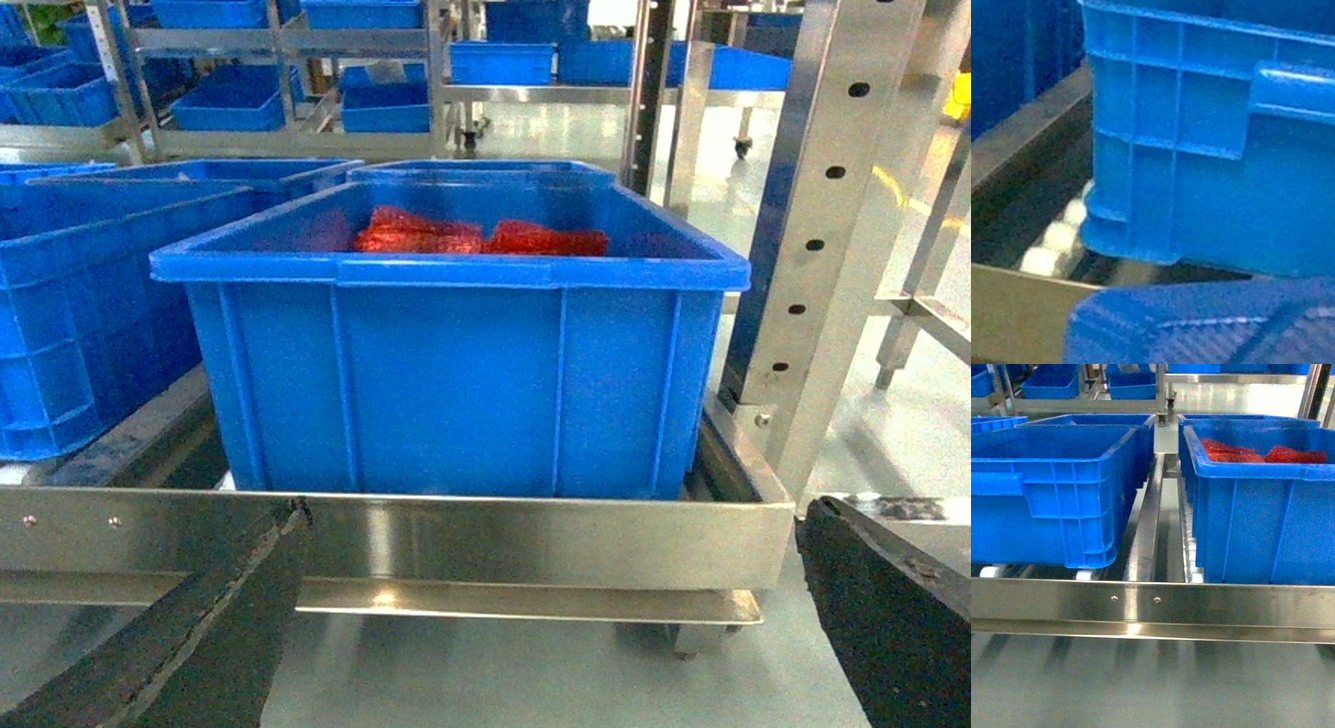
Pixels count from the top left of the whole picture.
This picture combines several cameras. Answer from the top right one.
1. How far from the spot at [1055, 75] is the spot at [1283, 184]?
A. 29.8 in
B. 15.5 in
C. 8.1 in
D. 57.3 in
B. 15.5 in
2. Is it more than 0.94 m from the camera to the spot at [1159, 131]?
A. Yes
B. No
B. No
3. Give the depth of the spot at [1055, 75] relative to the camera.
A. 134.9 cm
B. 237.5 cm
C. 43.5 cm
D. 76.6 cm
D. 76.6 cm
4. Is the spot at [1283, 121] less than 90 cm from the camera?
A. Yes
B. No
A. Yes
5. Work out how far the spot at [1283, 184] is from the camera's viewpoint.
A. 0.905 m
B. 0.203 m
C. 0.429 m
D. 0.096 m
C. 0.429 m
